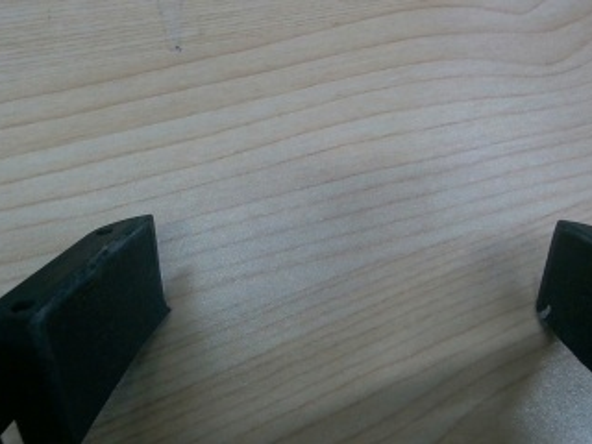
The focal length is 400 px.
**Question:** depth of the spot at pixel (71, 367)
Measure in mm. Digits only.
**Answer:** 62

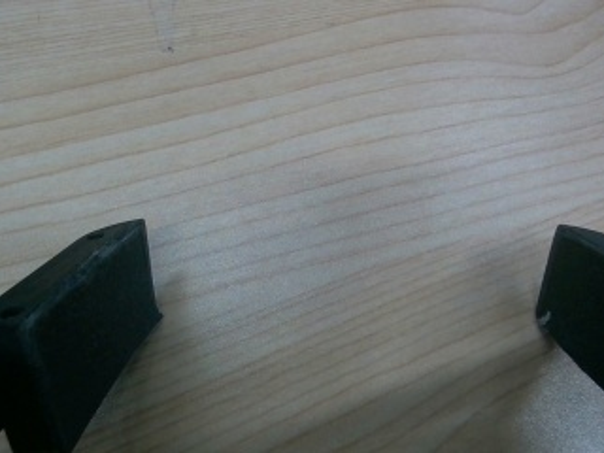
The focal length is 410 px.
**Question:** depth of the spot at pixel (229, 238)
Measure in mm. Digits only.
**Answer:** 105

